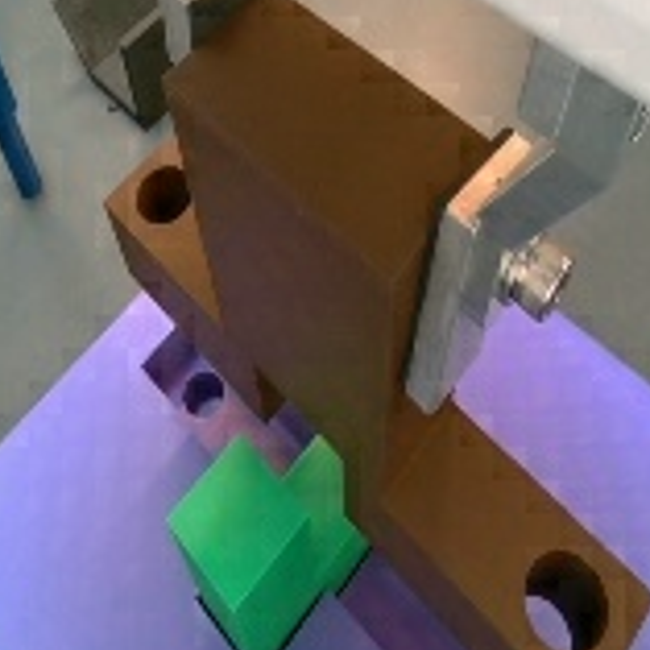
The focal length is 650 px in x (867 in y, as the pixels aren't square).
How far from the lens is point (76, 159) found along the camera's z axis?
0.410 metres

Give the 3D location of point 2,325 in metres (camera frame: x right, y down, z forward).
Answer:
(-0.182, 0.000, 0.355)

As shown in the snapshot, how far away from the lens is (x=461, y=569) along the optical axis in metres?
0.171

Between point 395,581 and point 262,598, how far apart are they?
0.084 meters

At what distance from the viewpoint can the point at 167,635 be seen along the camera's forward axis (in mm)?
224

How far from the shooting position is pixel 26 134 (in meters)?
0.423

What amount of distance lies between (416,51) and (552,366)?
22.8cm

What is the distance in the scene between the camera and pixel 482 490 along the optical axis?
18.0 cm

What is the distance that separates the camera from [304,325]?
0.154 meters

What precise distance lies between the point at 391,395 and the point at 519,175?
4.9cm

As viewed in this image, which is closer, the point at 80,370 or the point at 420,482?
the point at 420,482

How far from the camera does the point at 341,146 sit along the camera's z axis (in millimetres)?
132

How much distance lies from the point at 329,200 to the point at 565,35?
6.2cm

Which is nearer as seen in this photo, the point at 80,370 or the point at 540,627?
the point at 540,627

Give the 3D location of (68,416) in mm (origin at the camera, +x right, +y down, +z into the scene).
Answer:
(-108, 29, 265)

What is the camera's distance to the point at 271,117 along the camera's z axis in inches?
5.39

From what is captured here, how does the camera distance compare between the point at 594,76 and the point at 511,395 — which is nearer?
the point at 594,76

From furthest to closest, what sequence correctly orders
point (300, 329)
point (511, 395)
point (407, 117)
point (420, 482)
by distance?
point (511, 395) → point (420, 482) → point (300, 329) → point (407, 117)

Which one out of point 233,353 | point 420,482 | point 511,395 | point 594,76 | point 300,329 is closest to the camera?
point 594,76

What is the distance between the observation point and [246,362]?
0.668 feet

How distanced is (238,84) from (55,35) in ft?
1.270

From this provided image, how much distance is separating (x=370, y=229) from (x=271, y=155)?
0.082 ft

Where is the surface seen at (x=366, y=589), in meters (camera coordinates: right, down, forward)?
(0.016, 0.079, 0.253)
